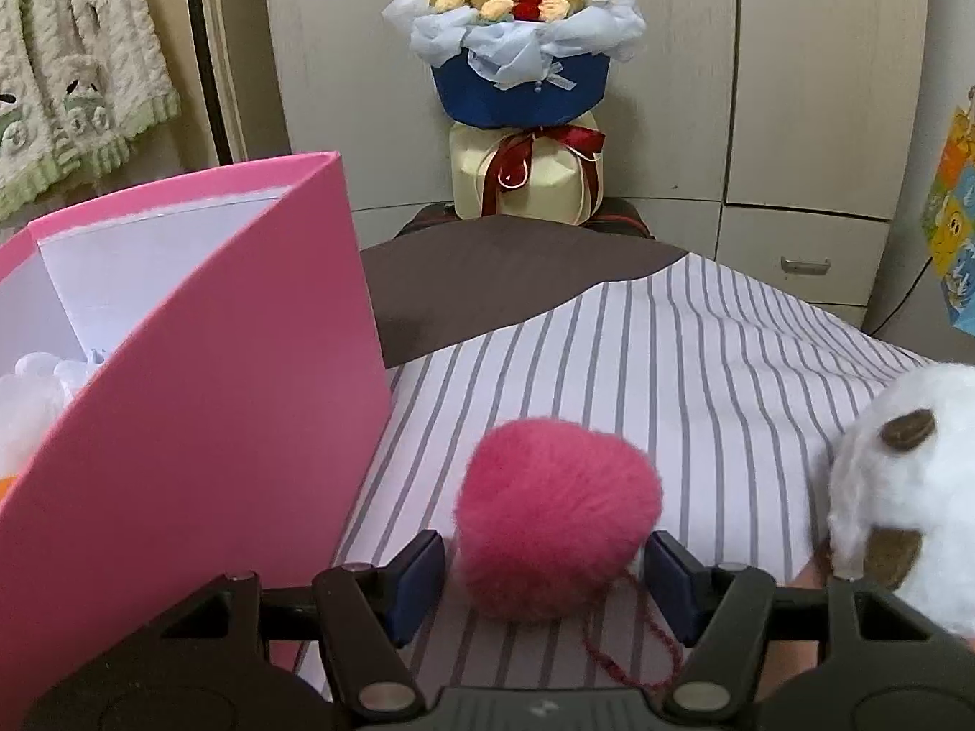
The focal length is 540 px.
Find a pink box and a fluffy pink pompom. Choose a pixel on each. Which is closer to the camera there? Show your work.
Pink box: at (197, 433), depth ≈ 9.7 cm
Fluffy pink pompom: at (557, 520), depth ≈ 13.4 cm
Compare the depths: 9.7 < 13.4
Closer to the camera: pink box
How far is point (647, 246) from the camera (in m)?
0.357
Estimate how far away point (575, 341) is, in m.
0.243
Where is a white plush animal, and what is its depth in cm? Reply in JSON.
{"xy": [945, 498], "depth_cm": 10.6}
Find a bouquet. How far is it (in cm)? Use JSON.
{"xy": [528, 45], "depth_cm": 41.3}
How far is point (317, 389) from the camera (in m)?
0.153
